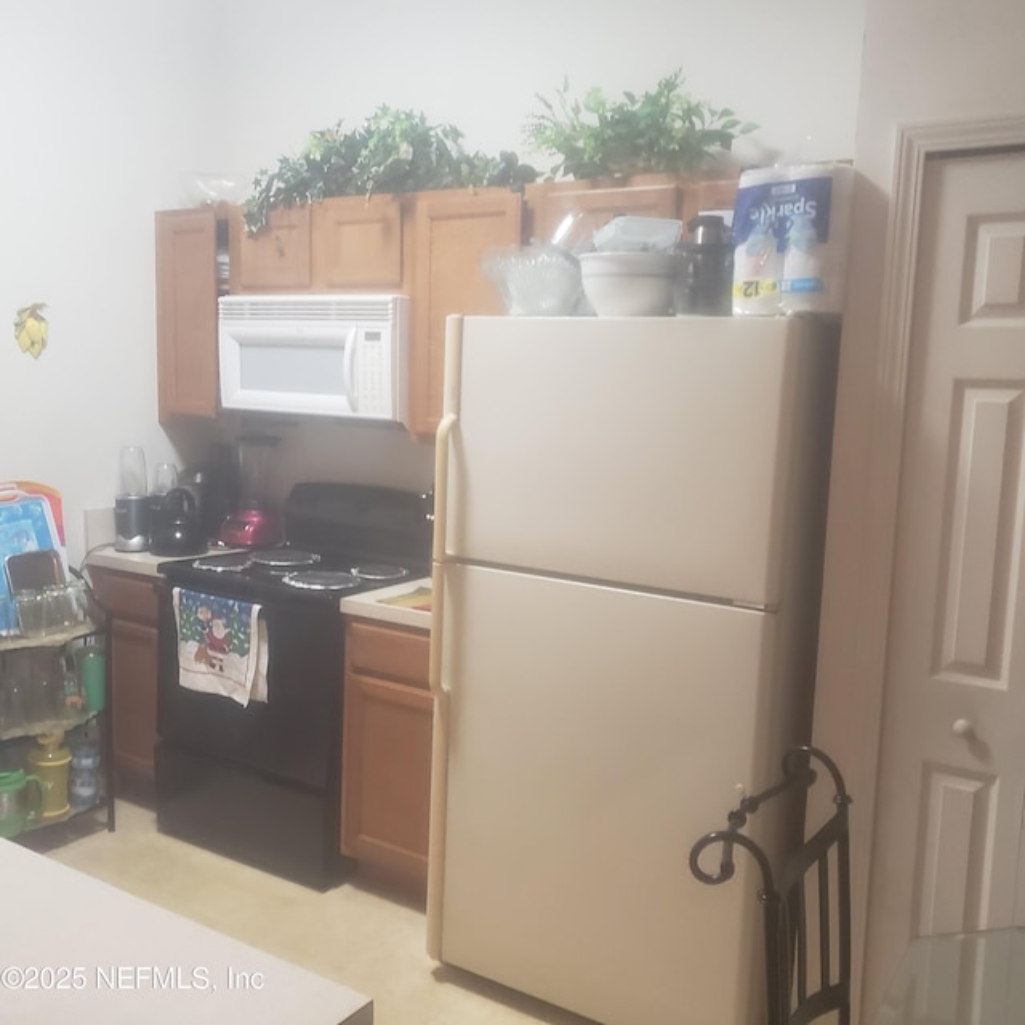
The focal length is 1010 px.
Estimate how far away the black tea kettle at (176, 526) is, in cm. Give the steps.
Edges: (177, 486), (177, 557)
Physical size ≈ 23.7 cm
Size in pixels = 557 − 486 = 71 px
Distance from the camera = focal length × physical size / size in pixels = 1010 × 23.7 / 71 = 337.1 cm
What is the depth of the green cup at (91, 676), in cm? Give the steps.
Edges: (89, 645), (97, 714)
Physical size ≈ 21.5 cm
Size in pixels = √((97 − 89)² + (714 − 645)²) = 69 px
Distance from the camera = focal length × physical size / size in pixels = 1010 × 21.5 / 69 = 314.7 cm
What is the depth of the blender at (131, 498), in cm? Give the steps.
Edges: (129, 445), (132, 552)
Physical size ≈ 36.4 cm
Size in pixels = √((132 − 129)² + (552 − 445)²) = 107 px
Distance from the camera = focal length × physical size / size in pixels = 1010 × 36.4 / 107 = 343.6 cm
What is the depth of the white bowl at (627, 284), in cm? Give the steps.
Edges: (581, 282), (675, 283)
Physical size ≈ 19.9 cm
Size in pixels = √((675 − 581)² + (283 − 282)²) = 94 px
Distance from the camera = focal length × physical size / size in pixels = 1010 × 19.9 / 94 = 213.8 cm
